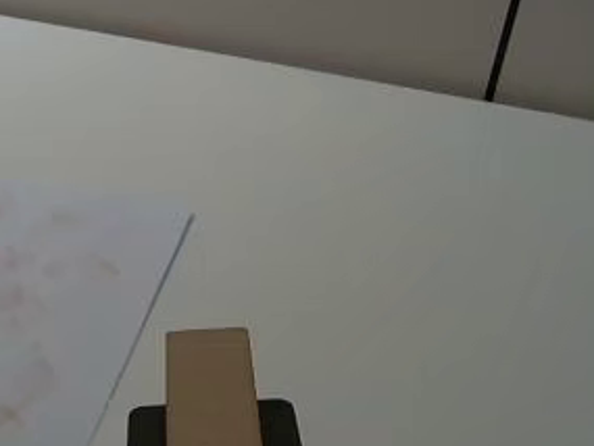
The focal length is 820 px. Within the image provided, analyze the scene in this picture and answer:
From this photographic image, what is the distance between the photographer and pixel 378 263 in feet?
1.05

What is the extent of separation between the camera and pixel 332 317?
296mm

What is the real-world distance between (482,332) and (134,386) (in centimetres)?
12.4

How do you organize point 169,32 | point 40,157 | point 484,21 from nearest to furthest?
point 40,157, point 484,21, point 169,32

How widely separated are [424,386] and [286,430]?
12.1cm

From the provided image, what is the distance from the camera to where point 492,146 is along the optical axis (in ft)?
1.30

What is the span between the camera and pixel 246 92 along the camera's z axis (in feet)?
1.35

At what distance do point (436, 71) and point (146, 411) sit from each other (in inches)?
11.98

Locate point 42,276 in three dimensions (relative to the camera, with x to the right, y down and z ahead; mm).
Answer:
(-93, 20, 293)

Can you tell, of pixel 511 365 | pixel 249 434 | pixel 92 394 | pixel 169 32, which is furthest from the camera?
pixel 169 32

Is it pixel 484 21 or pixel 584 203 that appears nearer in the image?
pixel 584 203

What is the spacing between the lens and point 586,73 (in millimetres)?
417

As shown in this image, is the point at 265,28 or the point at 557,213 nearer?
the point at 557,213

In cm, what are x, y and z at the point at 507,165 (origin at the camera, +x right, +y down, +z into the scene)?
(9.3, -2.6, 38.3)

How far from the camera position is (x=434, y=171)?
14.69 inches

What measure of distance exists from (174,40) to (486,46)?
0.539 ft

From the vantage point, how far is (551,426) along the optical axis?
270mm

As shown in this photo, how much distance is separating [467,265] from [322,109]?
0.395 feet

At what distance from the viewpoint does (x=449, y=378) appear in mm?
280

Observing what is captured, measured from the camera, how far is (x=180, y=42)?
45.0 cm

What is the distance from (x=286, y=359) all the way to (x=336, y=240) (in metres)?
0.07

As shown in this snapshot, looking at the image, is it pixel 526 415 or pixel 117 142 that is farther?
pixel 117 142

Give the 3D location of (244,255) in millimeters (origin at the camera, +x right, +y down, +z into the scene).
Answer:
(-21, 12, 316)
